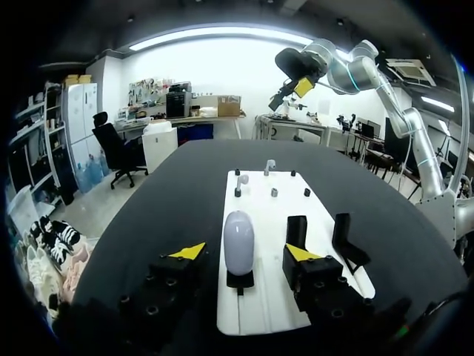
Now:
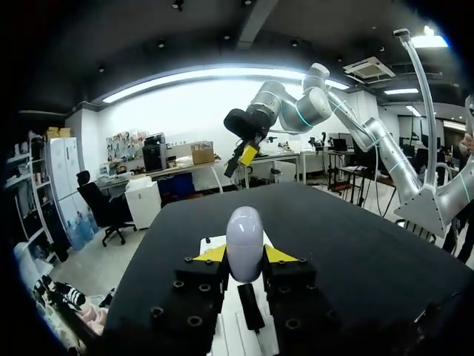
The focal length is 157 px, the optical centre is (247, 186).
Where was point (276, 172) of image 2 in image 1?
[299, 140]
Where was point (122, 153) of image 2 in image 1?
[144, 98]
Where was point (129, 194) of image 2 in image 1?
[146, 137]
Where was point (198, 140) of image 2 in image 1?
[225, 94]
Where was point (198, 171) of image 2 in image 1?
[220, 124]
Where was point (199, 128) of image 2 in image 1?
[228, 82]
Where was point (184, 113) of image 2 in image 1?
[214, 66]
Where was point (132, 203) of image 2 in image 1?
[148, 147]
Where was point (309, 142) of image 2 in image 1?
[338, 119]
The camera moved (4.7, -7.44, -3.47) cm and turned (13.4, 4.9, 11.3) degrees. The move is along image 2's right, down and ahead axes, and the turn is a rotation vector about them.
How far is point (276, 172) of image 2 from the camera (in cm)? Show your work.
In image 1: (299, 140)
Lens distortion: small
Corrected for the turn = (299, 140) rotated by (-13.4, -4.9, -11.3) degrees = (277, 171)
Disparity in x = 277 - 276 = 1 px, too small to triangulate
Depth by eye ≈ 317.8 cm
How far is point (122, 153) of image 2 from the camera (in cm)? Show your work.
In image 1: (144, 98)
Lens distortion: too large to triangulate
Depth by eye ≈ 248.3 cm
